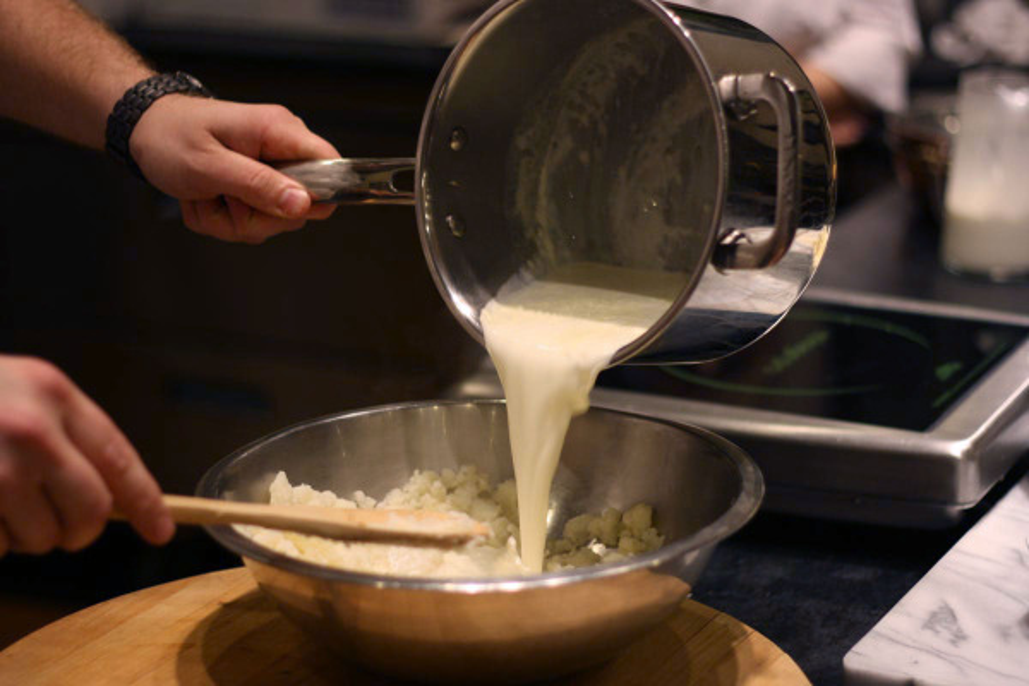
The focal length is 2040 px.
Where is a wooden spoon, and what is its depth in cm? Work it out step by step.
Pixel: (331, 520)
Edge pixels: (112, 513), (489, 534)
Apparent size = sqrt((489 - 112)**2 + (534 - 513)**2) = 378 px
Real size ~ 17.7 cm
Distance = focal length * real size / apparent size = 2040 * 17.7 / 378 = 95.5 cm
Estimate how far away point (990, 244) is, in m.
1.59
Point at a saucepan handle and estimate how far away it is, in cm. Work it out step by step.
Pixel: (786, 170)
Edge pixels: (760, 268), (770, 74)
Apparent size = sqrt((770 - 760)**2 + (268 - 74)**2) = 194 px
Real size ~ 9.2 cm
Distance = focal length * real size / apparent size = 2040 * 9.2 / 194 = 96.7 cm
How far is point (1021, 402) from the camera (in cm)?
126.1
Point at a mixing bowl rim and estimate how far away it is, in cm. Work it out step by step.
Pixel: (484, 585)
Edge pixels: (206, 529), (757, 508)
Apparent size = sqrt((757 - 206)**2 + (529 - 508)**2) = 551 px
Real size ~ 25.9 cm
Distance = focal length * real size / apparent size = 2040 * 25.9 / 551 = 95.9 cm
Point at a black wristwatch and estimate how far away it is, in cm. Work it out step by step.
Pixel: (139, 105)
Edge pixels: (107, 150), (182, 72)
Apparent size = sqrt((182 - 107)**2 + (150 - 72)**2) = 108 px
Real size ~ 6.6 cm
Distance = focal length * real size / apparent size = 2040 * 6.6 / 108 = 124.7 cm
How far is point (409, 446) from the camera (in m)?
1.12
